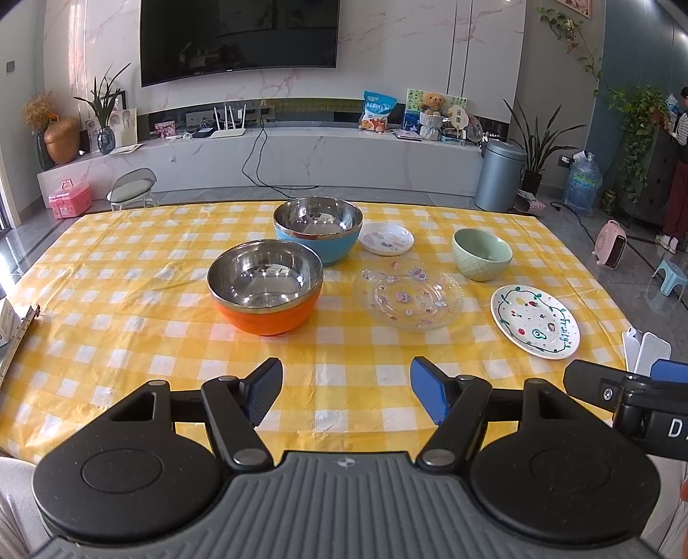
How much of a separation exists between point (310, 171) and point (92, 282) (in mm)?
1489

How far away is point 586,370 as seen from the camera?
11.9 cm

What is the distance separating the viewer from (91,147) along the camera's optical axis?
63.61 inches

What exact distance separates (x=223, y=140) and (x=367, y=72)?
92.9 centimetres

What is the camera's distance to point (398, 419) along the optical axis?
28.7cm

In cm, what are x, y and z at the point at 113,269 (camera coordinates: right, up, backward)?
(-39.3, 3.1, -44.3)

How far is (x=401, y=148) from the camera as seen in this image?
1.673 meters

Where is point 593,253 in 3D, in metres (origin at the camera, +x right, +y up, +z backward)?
(1.446, 0.201, -1.451)

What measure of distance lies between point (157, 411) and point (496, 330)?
40.5cm

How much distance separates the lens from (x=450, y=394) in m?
0.097

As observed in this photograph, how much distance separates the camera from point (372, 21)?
4.511 ft

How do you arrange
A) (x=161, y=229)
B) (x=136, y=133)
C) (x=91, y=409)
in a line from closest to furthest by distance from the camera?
(x=91, y=409) → (x=161, y=229) → (x=136, y=133)

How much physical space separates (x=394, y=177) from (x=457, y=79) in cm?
79.6

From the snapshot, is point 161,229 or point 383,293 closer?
point 383,293

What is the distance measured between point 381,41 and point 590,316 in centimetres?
182.9

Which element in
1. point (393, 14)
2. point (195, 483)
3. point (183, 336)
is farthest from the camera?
point (393, 14)

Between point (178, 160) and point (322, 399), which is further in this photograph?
point (178, 160)

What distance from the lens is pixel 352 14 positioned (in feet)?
4.405

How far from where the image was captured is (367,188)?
180.4cm

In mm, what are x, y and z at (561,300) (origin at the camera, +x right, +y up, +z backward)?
(359, -22, -444)

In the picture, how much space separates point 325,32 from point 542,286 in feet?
5.648

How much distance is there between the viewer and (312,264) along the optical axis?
36.6cm

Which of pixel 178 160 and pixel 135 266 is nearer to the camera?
pixel 135 266
